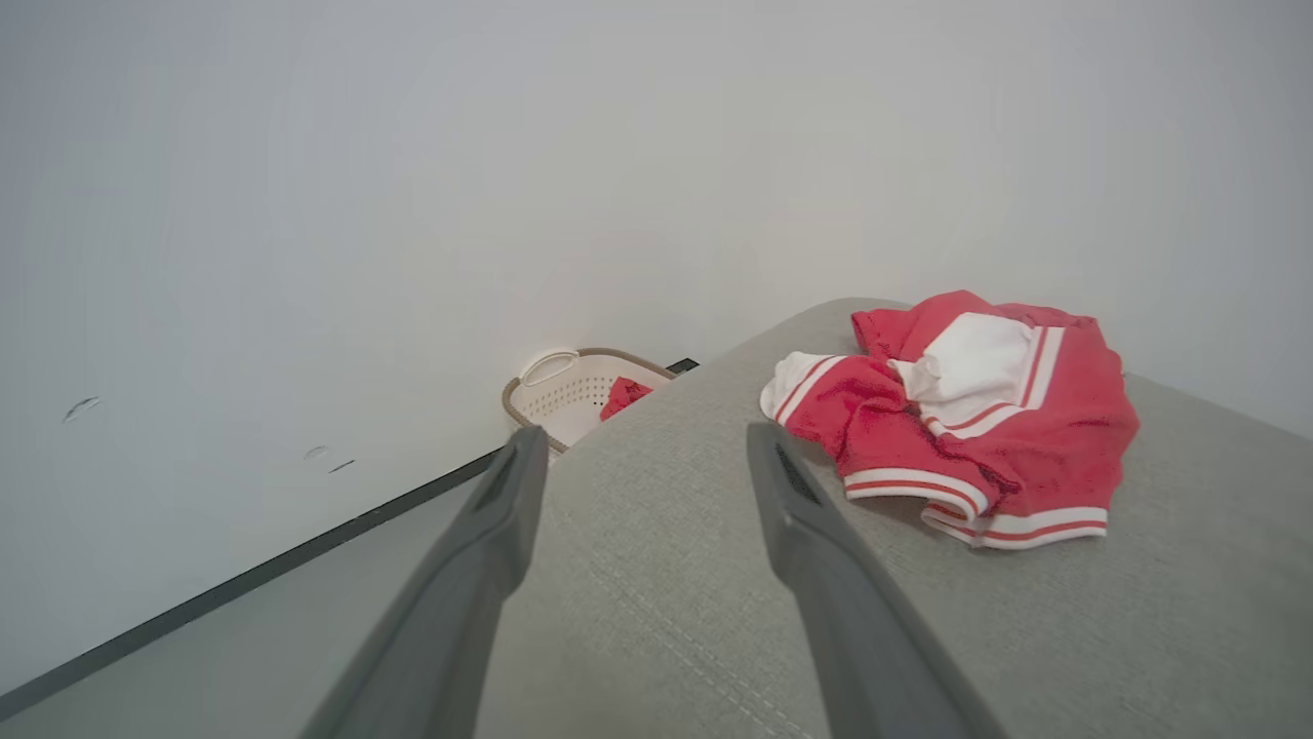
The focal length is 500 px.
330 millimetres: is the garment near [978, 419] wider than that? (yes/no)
No.
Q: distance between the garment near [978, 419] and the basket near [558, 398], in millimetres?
639
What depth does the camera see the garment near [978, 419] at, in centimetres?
29.2
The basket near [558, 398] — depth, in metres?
0.827
